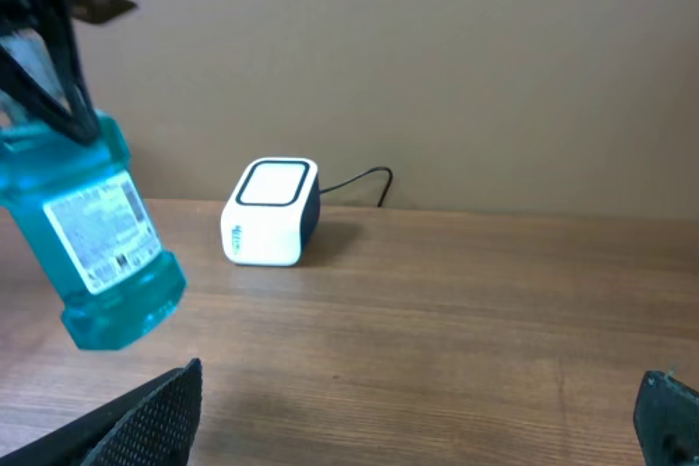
Input: If you stood opposite the camera facing the lens, which side is the blue bottle @ column 60, row 182 on, right or left?
Output: Right
Input: Answer false or true: in the wrist camera view, the gripper is to the right of the white barcode scanner.
Output: True
Input: To tap the white barcode scanner on the edge farthest from the gripper, which edge should the gripper aim for, left or right as seen by the camera?
Output: Left
Input: Would the white barcode scanner need a longer hook than the blue bottle @ column 60, row 182 to pull it in to the camera?
Output: Yes
Input: If both were identical tools, which would look smaller to this wrist camera, the blue bottle @ column 60, row 182 or the white barcode scanner?
Output: The white barcode scanner
Input: Relative to the gripper, which way, left or right in the camera view, is the blue bottle @ column 60, row 182's sideways misalignment?
Output: Left
